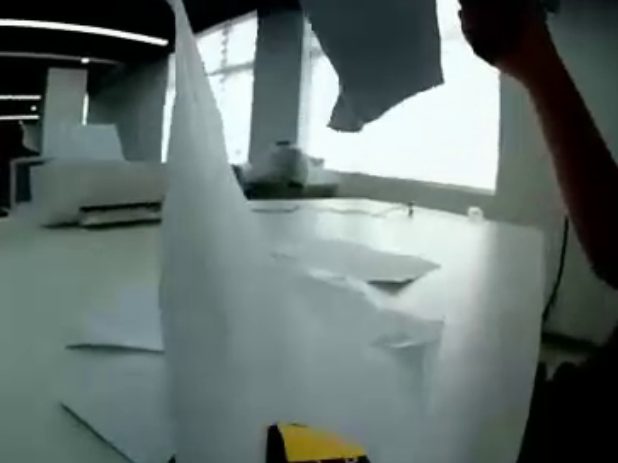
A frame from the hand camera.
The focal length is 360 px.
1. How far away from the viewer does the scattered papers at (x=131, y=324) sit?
Relative to the camera, the scattered papers at (x=131, y=324) sits at a depth of 279 mm.
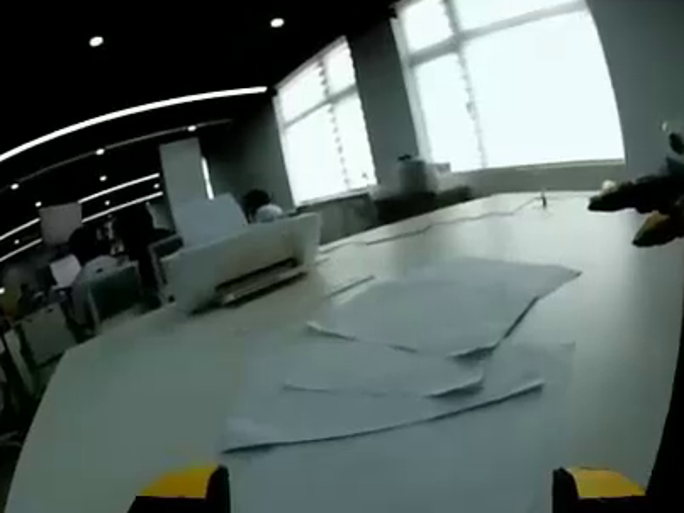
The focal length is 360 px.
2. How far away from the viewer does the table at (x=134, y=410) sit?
Relative to the camera, the table at (x=134, y=410) sits at a depth of 385 mm.
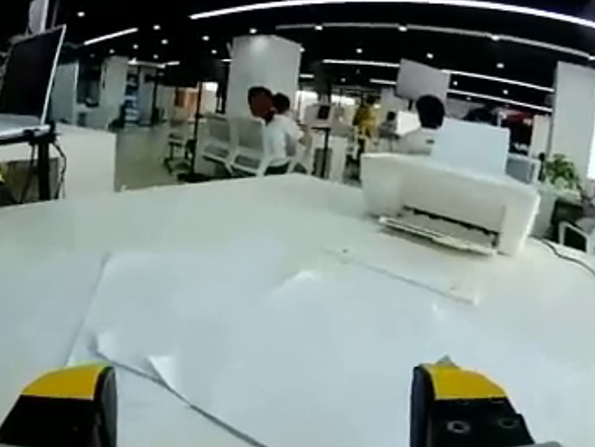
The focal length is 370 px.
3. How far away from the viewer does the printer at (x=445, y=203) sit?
Relative to the camera, the printer at (x=445, y=203) sits at a depth of 789 mm.
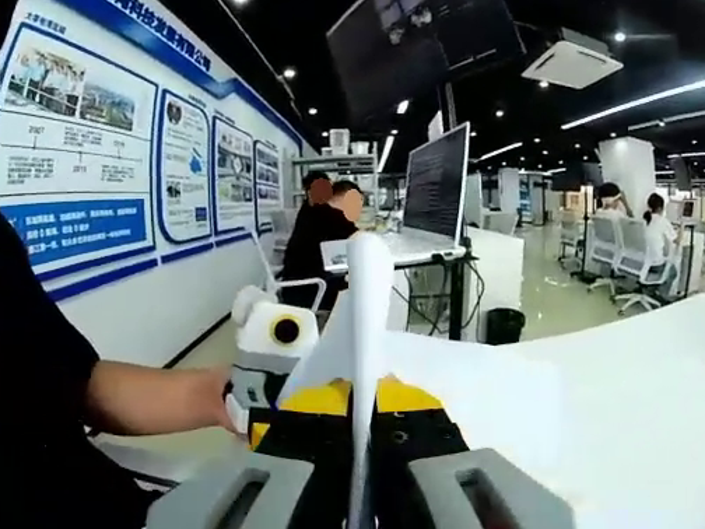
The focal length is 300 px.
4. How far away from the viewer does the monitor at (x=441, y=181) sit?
Relative to the camera, the monitor at (x=441, y=181) sits at a depth of 591 mm.
